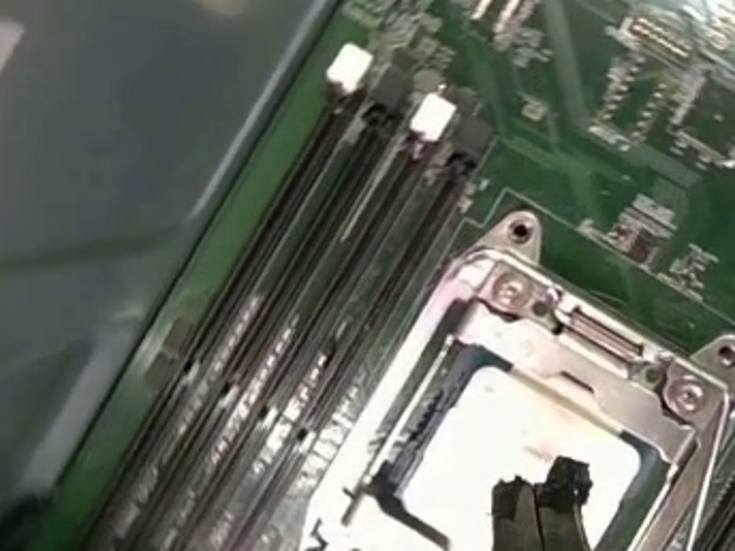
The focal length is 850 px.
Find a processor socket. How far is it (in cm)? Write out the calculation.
Position in the image: (513, 376)
Edge pixels: (386, 376), (675, 542)
Size in pixels = √((675 − 386)² + (542 − 376)²) = 333 px
Actual size ≈ 7.7 cm
Depth = focal length × actual size / size in pixels = 850 × 7.7 / 333 = 19.7 cm
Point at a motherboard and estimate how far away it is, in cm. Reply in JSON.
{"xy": [637, 184], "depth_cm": 19.7}
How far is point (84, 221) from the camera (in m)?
0.139
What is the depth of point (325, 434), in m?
0.197
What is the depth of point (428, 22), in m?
0.198
